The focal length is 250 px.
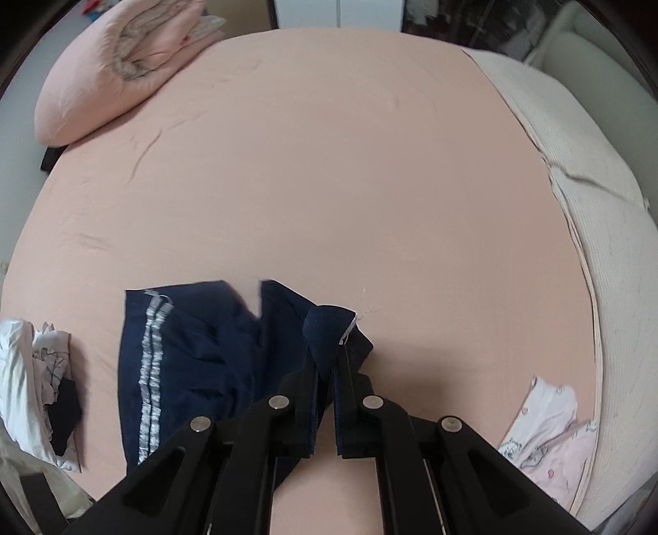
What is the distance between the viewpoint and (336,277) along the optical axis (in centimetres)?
25.7

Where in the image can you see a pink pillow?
[115, 70]

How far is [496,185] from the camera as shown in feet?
0.990

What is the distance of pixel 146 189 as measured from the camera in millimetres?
316

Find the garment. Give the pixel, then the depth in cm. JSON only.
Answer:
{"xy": [198, 350], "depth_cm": 22.3}

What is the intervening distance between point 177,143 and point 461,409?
59.7cm

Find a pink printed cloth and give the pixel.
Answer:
(547, 436)

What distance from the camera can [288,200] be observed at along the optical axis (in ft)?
0.958

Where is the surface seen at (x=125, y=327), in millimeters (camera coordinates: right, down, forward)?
(-268, 61, 234)

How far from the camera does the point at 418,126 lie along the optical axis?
0.344m

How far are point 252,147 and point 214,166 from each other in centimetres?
6.6

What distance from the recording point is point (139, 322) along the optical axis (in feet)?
0.769

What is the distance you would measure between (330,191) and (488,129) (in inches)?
14.36

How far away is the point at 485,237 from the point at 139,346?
450 millimetres

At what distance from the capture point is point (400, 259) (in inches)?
10.34

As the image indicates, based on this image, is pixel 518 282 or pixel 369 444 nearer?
pixel 369 444

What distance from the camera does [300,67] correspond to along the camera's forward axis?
43.3cm

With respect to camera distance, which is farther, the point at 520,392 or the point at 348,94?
the point at 348,94

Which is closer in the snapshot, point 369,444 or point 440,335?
point 369,444

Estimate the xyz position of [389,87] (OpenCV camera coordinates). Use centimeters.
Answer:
(11.7, -39.7, 39.2)
